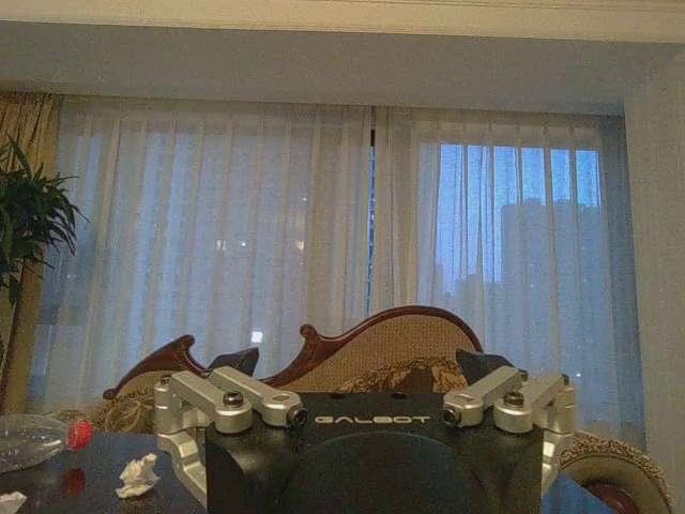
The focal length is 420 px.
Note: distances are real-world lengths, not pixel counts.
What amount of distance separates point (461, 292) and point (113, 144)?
243.1 cm

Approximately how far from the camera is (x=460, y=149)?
107.10 inches

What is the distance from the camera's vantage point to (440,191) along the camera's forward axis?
2.69m

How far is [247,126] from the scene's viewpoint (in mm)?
2730

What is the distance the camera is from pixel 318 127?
271.3 centimetres

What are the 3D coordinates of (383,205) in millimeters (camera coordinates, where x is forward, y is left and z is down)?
(2672, -289, -348)

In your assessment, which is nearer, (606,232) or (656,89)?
(656,89)

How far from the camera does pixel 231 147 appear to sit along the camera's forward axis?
2.71 m

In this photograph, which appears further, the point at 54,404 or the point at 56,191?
the point at 54,404

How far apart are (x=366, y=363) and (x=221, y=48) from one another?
163.7 centimetres

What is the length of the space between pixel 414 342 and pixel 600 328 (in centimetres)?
138.5

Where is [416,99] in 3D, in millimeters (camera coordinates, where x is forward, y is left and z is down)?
(2402, -452, -924)

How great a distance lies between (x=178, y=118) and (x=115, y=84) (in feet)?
1.37

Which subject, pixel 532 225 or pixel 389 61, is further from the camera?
pixel 532 225

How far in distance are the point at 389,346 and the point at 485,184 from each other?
4.603ft

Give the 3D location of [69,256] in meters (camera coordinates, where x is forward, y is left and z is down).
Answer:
(2.621, 1.701, -0.020)

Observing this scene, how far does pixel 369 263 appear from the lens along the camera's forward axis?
2.62 meters

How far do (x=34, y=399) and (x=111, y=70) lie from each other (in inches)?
78.09

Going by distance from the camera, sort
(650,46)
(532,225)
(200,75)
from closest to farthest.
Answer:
(650,46)
(200,75)
(532,225)

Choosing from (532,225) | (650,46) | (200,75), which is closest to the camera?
(650,46)

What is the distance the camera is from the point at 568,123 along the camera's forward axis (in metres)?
2.71

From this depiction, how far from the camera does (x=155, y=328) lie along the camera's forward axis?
2.57 m

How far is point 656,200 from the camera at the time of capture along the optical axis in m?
1.93
